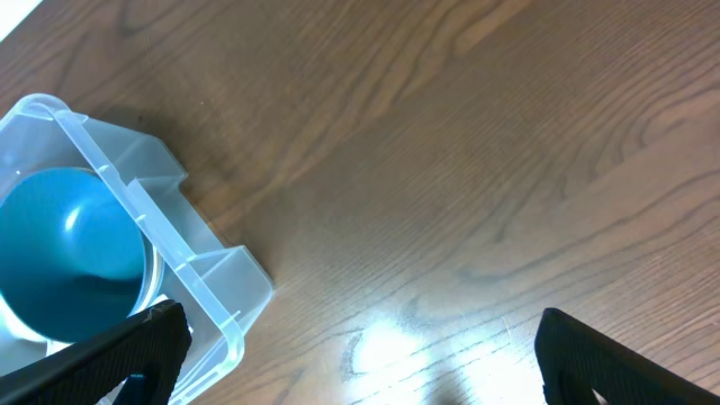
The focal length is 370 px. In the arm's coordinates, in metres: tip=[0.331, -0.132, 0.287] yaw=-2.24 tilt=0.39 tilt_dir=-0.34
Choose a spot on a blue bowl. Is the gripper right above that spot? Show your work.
Blue bowl: pixel (71, 236)
Spot straight below the gripper: (396, 218)
Error right in the picture: about -0.354 m
Error up in the picture: about -0.022 m
Picture right, in the arm's axes = (cos(yaw), sin(yaw)) = (cos(-2.24), sin(-2.24)) = (-0.620, -0.784)
Picture up, in the arm's axes = (-sin(yaw), cos(yaw)) = (0.784, -0.620)
Move = error right * picture right + error up * picture up = -0.354 * (-0.620, -0.784) + (-0.022) * (0.784, -0.620) = (0.202, 0.291) m
Goal = tip + move = (0.331, -0.132) + (0.202, 0.291) = (0.533, 0.159) m
Distance to move = sqrt(0.202^2 + 0.291^2) = 0.354 m
Lined up (within 0.02 m)? 0.354 >= 0.02, so no
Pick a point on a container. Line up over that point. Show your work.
Container: pixel (214, 279)
Spot straight below the gripper: (396, 218)
Error right in the picture: about -0.149 m
Error up in the picture: about -0.044 m
Picture right, in the arm's axes = (cos(yaw), sin(yaw)) = (cos(-2.24), sin(-2.24)) = (-0.620, -0.784)
Picture up, in the arm's axes = (-sin(yaw), cos(yaw)) = (0.784, -0.620)
Move = error right * picture right + error up * picture up = -0.149 * (-0.620, -0.784) + (-0.044) * (0.784, -0.620) = (0.058, 0.144) m
Goal = tip + move = (0.331, -0.132) + (0.058, 0.144) = (0.389, 0.012) m
Distance to move = sqrt(0.058^2 + 0.144^2) = 0.155 m
Lined up before the move (within 0.02 m)? 0.155 >= 0.02, so no
